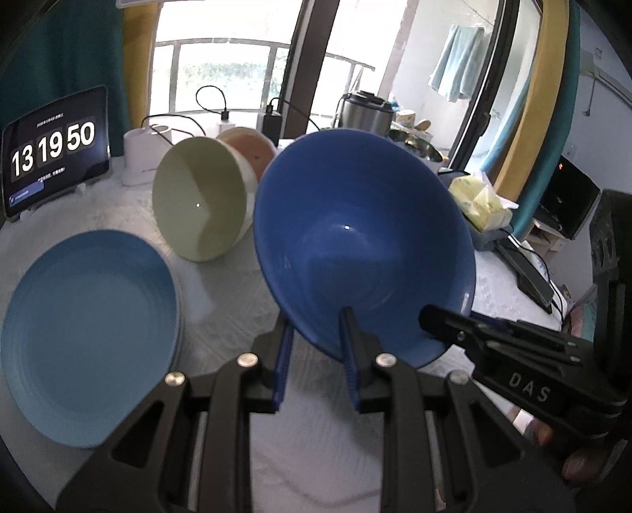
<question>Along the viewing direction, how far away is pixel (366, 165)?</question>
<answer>18.0 centimetres</answer>
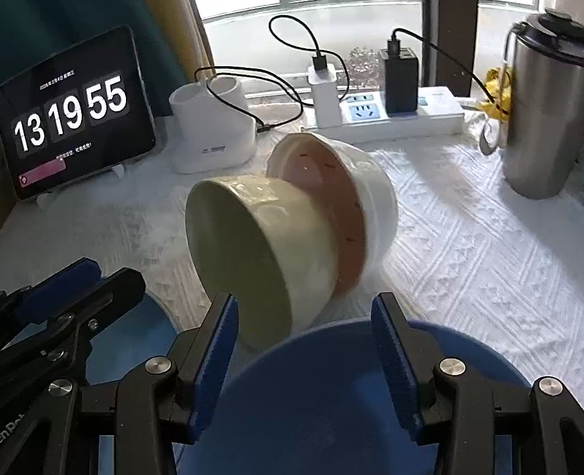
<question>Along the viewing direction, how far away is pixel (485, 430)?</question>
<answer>5.2 centimetres</answer>
